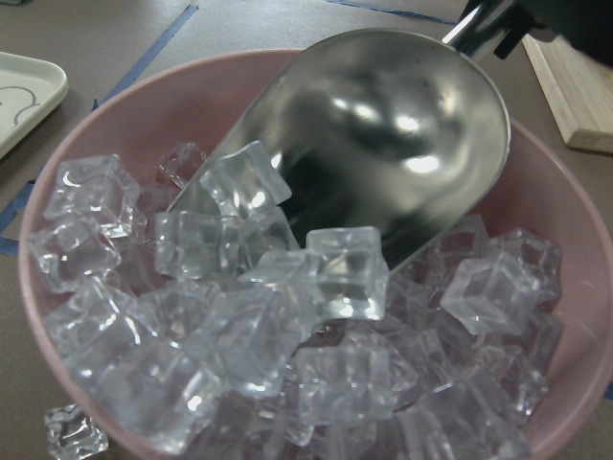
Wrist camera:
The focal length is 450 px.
Would you say point (285, 272) lies more than 0.2 meters from where the camera is?

no

Find out if point (313, 204) is farther than 0.11 meters from the camera

yes

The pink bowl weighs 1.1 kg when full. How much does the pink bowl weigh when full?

The pink bowl weighs 1.1 kg when full.

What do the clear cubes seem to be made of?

Clear plastic or ice

Quick one: depth of point (593, 117)? Reply in plain English.

About 0.357 meters.

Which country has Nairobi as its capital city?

Kenya

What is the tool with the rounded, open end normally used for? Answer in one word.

Scooping

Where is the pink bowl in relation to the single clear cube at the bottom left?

The pink bowl is next to the single clear cube.

what is distance of the scoop seen at (384, 134) to the camera
Reply in plain English.

About 0.177 meters from the camera.

